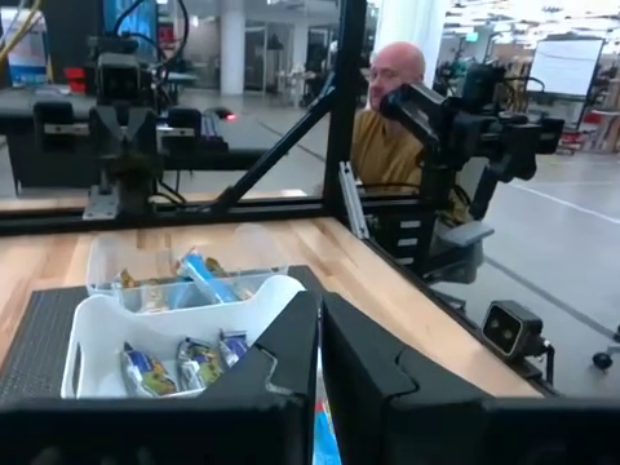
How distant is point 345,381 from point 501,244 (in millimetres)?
3079

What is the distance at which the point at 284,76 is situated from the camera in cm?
387.6

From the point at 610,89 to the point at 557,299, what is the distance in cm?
338.3

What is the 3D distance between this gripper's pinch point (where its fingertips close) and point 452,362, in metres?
0.364

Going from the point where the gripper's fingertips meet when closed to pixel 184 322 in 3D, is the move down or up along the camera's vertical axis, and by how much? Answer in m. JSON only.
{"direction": "down", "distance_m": 0.065}

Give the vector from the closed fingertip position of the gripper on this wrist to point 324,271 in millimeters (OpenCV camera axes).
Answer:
(17, 34, 467)

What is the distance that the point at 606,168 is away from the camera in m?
4.908

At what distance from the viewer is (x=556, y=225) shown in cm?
332.9

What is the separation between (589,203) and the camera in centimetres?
394.8

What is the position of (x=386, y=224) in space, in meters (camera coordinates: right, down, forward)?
(0.152, -0.016, 0.856)

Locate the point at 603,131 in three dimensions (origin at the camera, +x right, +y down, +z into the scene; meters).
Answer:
(3.208, -1.110, 4.798)

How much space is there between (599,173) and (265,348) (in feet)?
18.864

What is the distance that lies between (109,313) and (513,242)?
302.6 cm

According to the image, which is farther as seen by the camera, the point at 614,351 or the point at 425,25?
the point at 425,25

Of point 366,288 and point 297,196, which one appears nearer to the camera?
point 366,288

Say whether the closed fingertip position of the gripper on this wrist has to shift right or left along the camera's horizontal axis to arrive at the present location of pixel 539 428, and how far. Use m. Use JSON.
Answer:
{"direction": "right", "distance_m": 0.017}

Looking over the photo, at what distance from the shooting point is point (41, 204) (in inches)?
26.08

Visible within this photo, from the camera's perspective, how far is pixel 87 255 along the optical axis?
549mm

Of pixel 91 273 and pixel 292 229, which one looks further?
pixel 292 229

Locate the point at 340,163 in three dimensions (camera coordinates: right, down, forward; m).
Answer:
(0.053, -0.126, 0.773)

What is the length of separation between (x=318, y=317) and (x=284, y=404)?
0.054 metres

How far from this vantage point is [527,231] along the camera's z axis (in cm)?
312.9

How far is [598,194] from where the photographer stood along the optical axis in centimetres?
425.2

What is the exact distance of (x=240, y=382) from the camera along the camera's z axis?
0.199ft

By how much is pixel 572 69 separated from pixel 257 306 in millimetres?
4262

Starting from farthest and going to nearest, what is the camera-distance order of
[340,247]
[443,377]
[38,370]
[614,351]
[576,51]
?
[576,51], [614,351], [340,247], [38,370], [443,377]

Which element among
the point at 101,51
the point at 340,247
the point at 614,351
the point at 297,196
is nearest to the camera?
the point at 101,51
